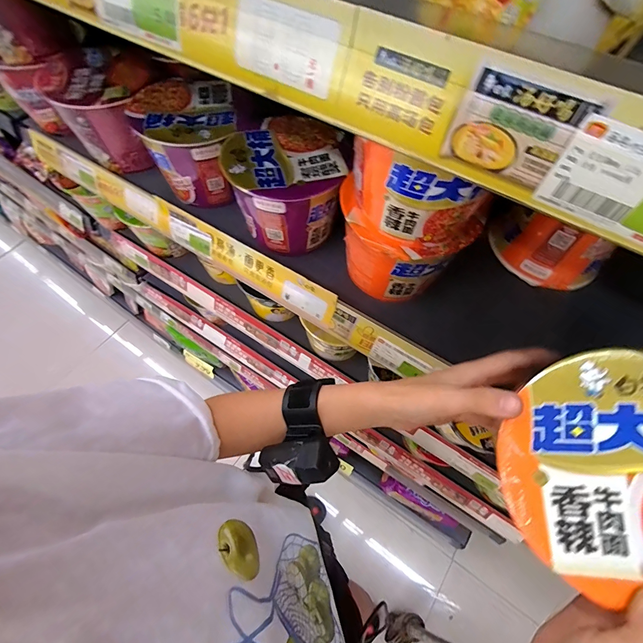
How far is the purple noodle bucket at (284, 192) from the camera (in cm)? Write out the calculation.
Opposite edges: (285, 115), (285, 254)
Real span ≈ 17.5 cm
Span in the image = 254 − 115 = 139 px
Focal length ≈ 340 px
Depth = focal length × real span / span in the image = 340 × 17.5 / 139 = 42.8 cm
